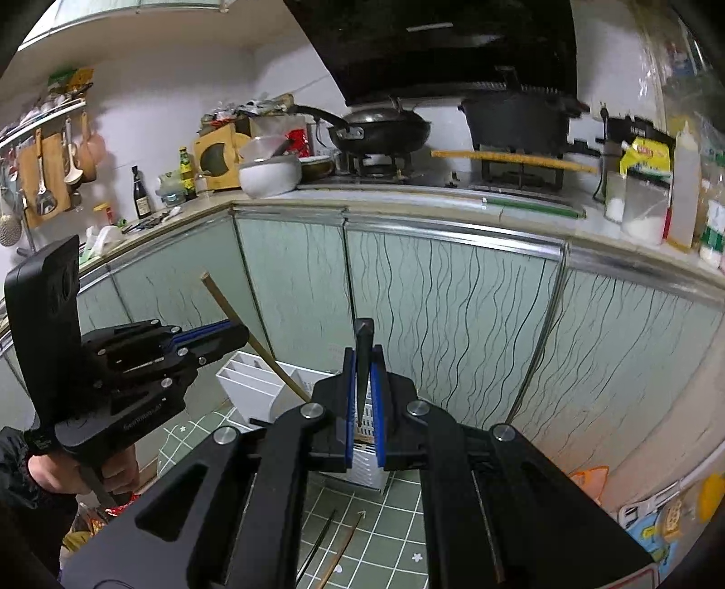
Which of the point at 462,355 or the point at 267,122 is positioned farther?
the point at 267,122

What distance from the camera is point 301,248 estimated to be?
0.713m

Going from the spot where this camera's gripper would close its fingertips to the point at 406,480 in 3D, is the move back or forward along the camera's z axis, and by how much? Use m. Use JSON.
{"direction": "forward", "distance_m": 0.226}

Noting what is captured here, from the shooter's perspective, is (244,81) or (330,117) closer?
(330,117)

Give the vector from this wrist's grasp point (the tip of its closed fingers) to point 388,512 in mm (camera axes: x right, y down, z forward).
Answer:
(40, 289, 180)

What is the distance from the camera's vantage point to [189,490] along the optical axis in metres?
0.047

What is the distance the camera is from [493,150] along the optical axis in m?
0.588

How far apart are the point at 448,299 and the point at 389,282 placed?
136 mm

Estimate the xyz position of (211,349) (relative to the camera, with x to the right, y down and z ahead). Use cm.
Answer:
(-9.2, 3.7, 15.4)

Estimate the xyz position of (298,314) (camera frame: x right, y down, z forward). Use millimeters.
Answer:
(-192, 78, 860)

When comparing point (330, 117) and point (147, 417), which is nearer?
point (147, 417)

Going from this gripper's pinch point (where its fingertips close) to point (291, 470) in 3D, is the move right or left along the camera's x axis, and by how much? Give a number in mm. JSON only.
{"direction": "left", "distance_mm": 18}

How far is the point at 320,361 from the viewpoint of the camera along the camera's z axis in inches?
36.01

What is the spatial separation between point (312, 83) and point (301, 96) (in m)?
0.096

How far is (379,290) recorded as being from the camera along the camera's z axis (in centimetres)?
62.7

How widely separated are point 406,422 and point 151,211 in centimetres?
137.6

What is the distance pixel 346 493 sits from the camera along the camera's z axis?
13.42 inches

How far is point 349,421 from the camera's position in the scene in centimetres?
7.9

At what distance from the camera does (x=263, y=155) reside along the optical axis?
68.5 cm

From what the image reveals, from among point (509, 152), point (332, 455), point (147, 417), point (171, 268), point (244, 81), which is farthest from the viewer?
point (244, 81)

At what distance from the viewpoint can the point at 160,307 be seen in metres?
0.674

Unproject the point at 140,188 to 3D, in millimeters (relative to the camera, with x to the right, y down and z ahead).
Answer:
(-977, -451, 895)

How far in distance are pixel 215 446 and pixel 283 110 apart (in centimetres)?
128.5

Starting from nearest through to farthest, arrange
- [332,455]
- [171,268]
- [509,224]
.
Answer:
[332,455]
[509,224]
[171,268]

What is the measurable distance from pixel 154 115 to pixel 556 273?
1.572m

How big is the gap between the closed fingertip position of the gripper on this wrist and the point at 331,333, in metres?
0.684

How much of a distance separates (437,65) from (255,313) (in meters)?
1.115
